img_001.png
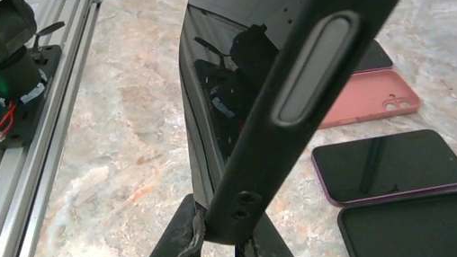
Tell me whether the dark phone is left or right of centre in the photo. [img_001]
Right.
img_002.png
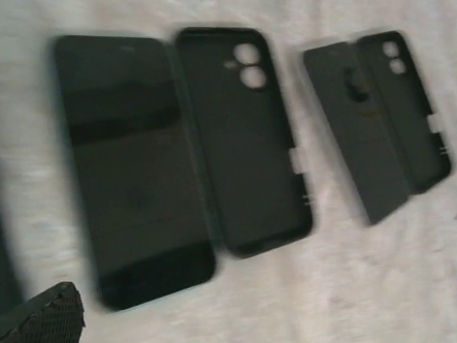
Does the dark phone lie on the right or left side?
Left.
